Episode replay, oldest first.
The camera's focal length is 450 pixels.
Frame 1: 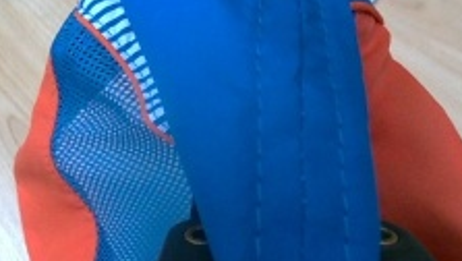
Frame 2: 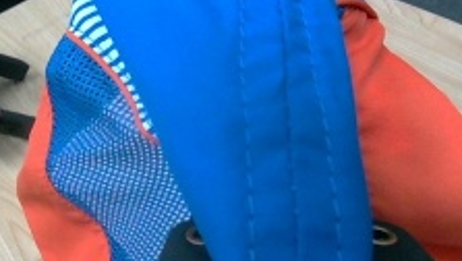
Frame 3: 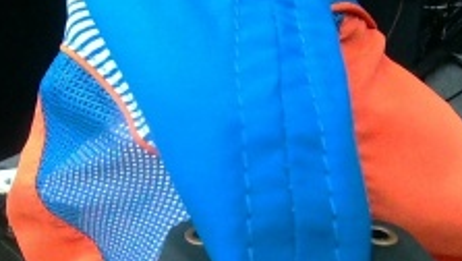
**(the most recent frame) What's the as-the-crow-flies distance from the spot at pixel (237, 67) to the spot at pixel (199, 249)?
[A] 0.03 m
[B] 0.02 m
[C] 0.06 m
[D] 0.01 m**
A

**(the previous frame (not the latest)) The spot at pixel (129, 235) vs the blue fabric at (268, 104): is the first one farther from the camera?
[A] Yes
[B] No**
A

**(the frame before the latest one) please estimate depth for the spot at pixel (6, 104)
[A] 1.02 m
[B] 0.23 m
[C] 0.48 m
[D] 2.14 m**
C

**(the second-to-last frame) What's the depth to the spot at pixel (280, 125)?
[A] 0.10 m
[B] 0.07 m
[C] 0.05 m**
B

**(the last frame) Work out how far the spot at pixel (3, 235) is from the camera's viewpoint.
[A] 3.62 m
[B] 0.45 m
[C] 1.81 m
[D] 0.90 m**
B

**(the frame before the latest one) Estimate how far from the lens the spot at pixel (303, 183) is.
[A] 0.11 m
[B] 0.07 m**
B

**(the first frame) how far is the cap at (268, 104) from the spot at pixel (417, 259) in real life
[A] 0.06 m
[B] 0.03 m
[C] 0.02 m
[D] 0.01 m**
B

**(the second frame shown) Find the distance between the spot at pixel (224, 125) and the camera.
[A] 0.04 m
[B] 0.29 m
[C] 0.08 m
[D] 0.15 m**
C

